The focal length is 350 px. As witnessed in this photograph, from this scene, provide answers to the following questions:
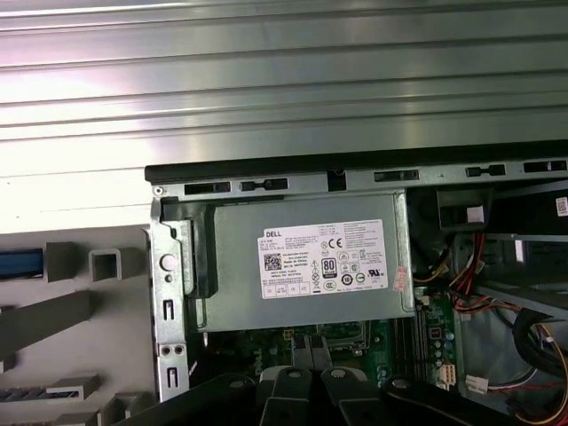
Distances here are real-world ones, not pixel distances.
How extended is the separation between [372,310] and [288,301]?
0.05 metres

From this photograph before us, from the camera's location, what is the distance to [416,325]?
350 millimetres

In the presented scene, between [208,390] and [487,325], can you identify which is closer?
[208,390]

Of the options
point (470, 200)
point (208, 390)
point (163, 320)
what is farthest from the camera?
point (470, 200)

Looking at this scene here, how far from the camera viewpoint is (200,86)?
1.245ft

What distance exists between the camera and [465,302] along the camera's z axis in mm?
347

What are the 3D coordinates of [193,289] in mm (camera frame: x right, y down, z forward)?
(-52, 42, 202)

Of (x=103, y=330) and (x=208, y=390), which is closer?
(x=208, y=390)

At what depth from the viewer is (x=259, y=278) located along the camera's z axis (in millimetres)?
214

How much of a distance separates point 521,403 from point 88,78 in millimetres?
575

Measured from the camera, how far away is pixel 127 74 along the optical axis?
37.8 centimetres

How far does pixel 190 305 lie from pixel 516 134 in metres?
0.39

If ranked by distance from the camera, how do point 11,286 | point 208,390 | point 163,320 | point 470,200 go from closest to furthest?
point 208,390
point 163,320
point 470,200
point 11,286

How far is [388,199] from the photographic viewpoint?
217 mm

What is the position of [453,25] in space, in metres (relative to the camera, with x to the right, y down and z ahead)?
(0.188, -0.214, 0.387)

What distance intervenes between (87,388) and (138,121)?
0.911ft

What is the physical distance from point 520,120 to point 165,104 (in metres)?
0.39

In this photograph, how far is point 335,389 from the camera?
0.335 feet

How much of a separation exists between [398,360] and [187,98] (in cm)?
35.1

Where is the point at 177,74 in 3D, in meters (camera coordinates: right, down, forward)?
(-0.116, -0.156, 0.379)

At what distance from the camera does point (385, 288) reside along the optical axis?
21.5 centimetres

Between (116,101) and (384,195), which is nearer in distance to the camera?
(384,195)

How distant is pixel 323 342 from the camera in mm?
153
